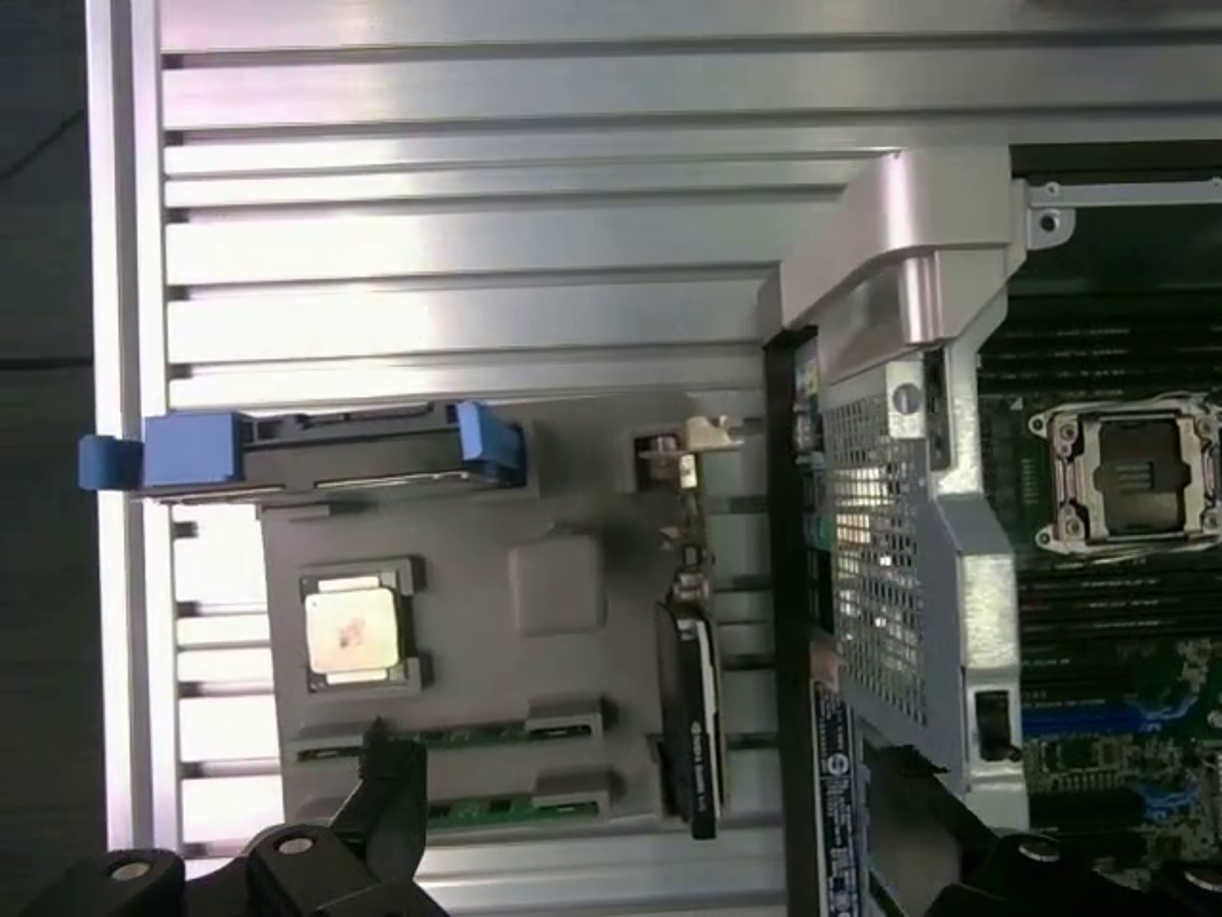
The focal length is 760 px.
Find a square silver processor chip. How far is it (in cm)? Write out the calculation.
Position in the image: (354, 621)
Endpoints: (308, 639), (398, 632)
Apparent size = sqrt((398 - 308)**2 + (639 - 632)**2) = 90 px
Physical size ~ 4.2 cm
Depth = focal length * physical size / apparent size = 760 * 4.2 / 90 = 35.5 cm
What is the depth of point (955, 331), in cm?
22.0
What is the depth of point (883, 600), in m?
0.273
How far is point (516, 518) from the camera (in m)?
0.372
